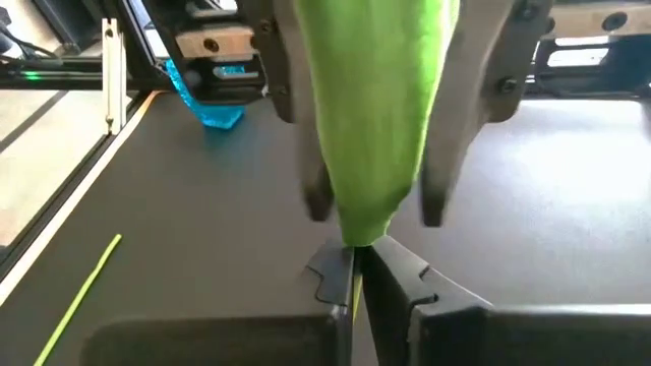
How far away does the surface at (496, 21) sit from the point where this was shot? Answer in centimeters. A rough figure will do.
Relative to the camera, the surface at (496, 21) sits at a depth of 9 cm.
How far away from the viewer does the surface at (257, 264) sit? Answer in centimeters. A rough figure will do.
From where the picture was taken, the surface at (257, 264) is about 30 cm away.
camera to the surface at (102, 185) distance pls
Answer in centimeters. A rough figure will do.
The camera is separated from the surface at (102, 185) by 38 cm.
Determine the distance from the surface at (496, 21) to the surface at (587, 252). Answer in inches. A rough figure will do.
The surface at (496, 21) and the surface at (587, 252) are 12 in apart.
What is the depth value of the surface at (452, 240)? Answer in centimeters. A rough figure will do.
From the viewpoint of this photo, the surface at (452, 240) is 32 cm away.
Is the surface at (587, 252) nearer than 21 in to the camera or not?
Yes.
